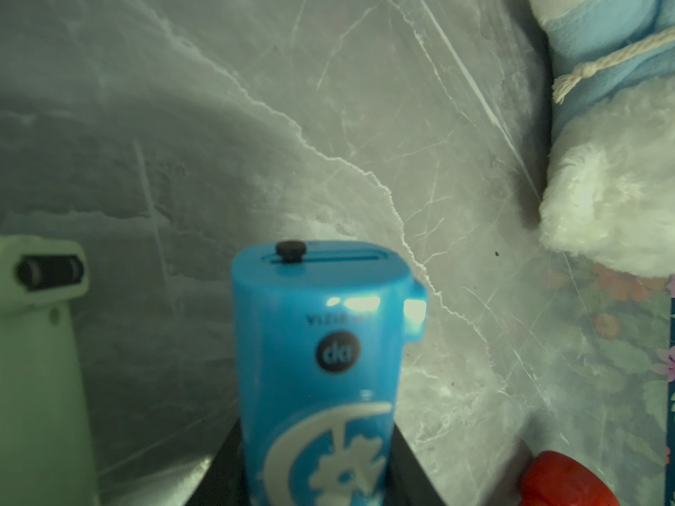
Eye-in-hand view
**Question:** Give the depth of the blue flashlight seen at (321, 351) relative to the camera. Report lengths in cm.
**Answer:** 5 cm

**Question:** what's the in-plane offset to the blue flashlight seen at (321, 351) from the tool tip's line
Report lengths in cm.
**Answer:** 0 cm right, 5 cm up

